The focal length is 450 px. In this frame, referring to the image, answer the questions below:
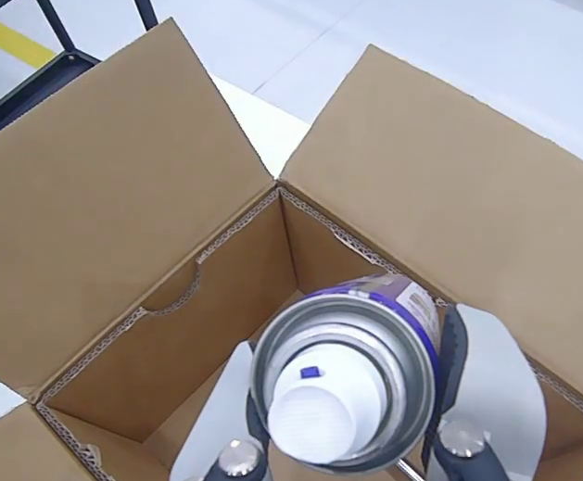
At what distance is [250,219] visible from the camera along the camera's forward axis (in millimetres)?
359

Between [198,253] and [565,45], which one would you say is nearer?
[198,253]

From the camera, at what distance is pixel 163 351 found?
36.8 centimetres

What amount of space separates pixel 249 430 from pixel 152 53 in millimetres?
277

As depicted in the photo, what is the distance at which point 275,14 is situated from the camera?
1773 millimetres

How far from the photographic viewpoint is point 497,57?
5.130ft

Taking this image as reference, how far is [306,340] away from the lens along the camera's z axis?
0.319 feet

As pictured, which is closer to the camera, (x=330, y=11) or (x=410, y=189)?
(x=410, y=189)

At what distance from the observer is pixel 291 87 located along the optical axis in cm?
155.9

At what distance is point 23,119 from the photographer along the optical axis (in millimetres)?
282

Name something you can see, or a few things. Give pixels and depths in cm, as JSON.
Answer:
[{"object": "spray can", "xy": [342, 354], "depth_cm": 8.9}, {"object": "open cardboard box", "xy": [527, 204], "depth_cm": 28.4}]

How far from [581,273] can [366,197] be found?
155 mm

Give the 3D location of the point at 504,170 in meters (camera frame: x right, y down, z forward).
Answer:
(0.143, -0.047, 0.296)

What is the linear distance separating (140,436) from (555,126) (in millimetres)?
1474

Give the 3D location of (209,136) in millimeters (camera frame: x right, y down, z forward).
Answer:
(-56, -68, 335)

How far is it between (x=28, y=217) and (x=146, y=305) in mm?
88

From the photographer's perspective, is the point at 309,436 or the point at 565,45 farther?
the point at 565,45

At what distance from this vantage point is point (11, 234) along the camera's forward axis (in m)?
0.28
